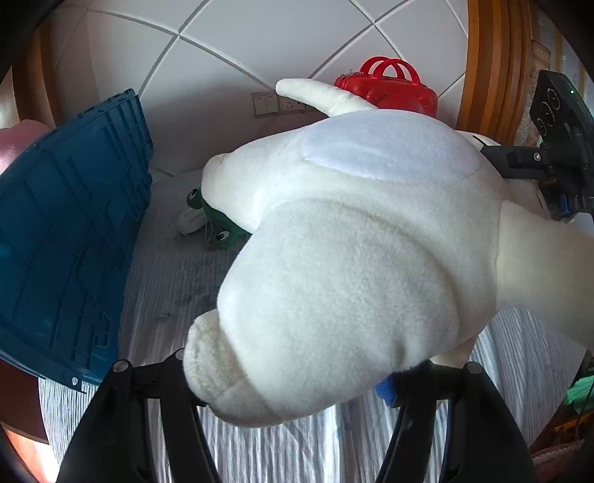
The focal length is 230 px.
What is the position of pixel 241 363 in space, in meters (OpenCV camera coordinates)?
(-0.017, 0.035, 0.063)

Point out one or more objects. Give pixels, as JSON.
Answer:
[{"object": "blue crate", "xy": [74, 242]}, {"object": "big white plush toy", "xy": [352, 242]}]

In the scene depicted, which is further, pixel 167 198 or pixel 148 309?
pixel 167 198

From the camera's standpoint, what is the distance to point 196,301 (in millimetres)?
326

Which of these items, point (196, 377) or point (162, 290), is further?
point (162, 290)

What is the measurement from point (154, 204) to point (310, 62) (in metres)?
0.618

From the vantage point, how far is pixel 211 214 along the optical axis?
1.174 ft

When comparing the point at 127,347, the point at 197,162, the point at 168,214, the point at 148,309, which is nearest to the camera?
the point at 127,347

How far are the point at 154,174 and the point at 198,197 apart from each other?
1.550 feet

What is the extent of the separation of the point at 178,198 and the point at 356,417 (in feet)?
1.929

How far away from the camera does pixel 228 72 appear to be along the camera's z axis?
1.616 feet

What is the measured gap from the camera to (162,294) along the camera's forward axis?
0.334 meters

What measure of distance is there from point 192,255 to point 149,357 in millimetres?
199

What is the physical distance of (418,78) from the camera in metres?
0.420

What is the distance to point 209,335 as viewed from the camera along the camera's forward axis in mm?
69

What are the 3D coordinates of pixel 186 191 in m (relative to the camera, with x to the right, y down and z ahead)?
(-0.288, -0.156, 0.533)

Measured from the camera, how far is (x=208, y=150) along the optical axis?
0.663 m

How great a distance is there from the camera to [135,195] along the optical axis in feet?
1.177
